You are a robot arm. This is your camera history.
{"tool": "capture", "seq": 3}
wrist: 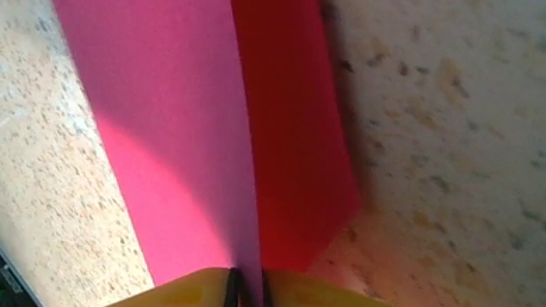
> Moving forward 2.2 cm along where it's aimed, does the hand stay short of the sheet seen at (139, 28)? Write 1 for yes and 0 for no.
1
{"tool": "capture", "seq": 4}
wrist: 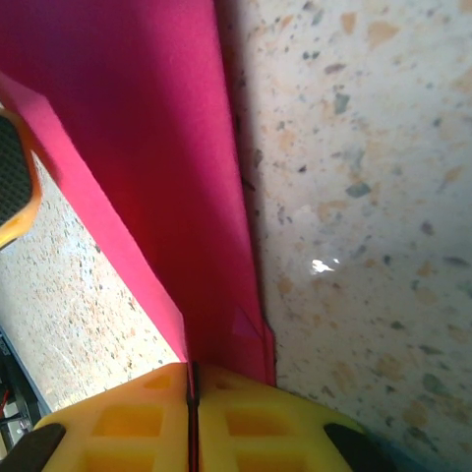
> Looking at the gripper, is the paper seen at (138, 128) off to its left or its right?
left
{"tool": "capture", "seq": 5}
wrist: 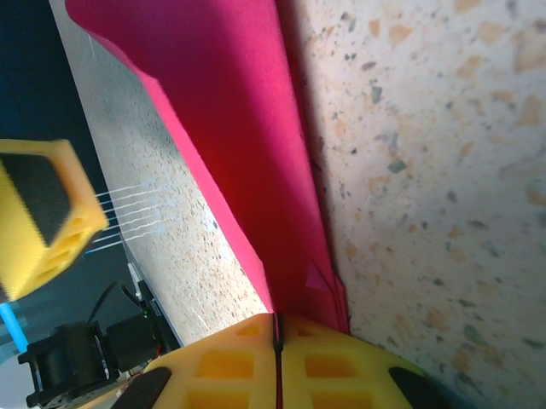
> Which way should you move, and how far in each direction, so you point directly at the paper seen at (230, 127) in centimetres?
left: 1.2, up: 5.4
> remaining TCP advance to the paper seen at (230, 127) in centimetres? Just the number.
1.2
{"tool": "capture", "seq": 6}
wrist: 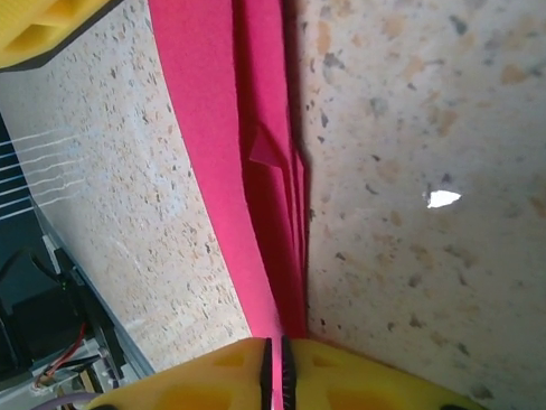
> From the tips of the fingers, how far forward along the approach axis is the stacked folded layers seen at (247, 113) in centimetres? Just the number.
1.1
